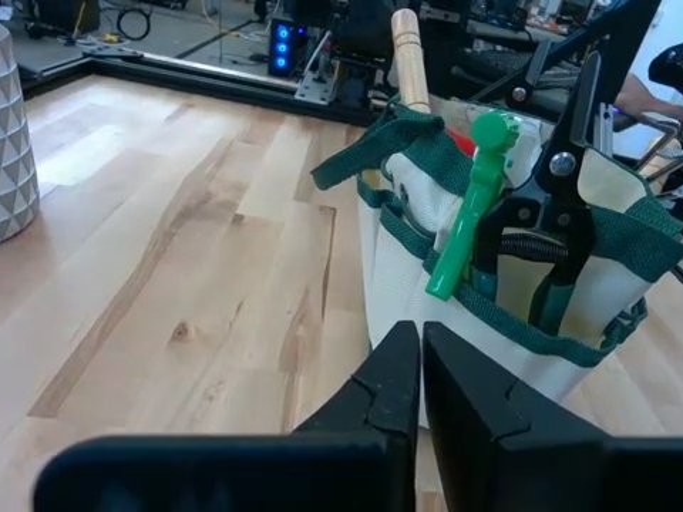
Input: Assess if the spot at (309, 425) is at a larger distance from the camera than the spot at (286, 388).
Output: No
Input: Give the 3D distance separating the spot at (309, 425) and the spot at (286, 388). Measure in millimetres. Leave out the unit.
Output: 204
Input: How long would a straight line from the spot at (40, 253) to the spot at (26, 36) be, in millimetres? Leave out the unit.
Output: 4998
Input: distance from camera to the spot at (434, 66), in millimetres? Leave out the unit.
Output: 977
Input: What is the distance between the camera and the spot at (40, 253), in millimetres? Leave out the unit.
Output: 322
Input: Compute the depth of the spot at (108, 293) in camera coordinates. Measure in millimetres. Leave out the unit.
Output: 301
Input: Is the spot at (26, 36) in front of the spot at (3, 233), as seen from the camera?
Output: No
